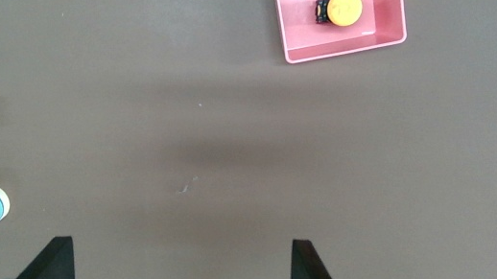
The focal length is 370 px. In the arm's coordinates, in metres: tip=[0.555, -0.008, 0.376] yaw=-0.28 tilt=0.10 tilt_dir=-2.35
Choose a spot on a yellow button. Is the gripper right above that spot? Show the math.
Yellow button: at (345, 4)
Going straight down, the gripper lands at: (213, 101)
Error right in the picture ≈ 0.154 m
Error up in the picture ≈ 0.127 m
Picture right, in the arm's axes = (cos(yaw), sin(yaw)) = (cos(-0.28), sin(-0.28)) = (0.961, -0.276)
Picture up, in the arm's axes = (-sin(yaw), cos(yaw)) = (0.276, 0.961)
Move = error right × picture right + error up × picture up = 0.154 × (0.961, -0.276) + 0.127 × (0.276, 0.961) = (0.183, 0.080) m
New position = tip + move = (0.555, -0.008) + (0.183, 0.080) = (0.738, 0.072) m
Length of the move = √(0.183² + 0.080²) = 0.200 m
Lined up (within 0.02 m)? 0.200 ≥ 0.02, so no
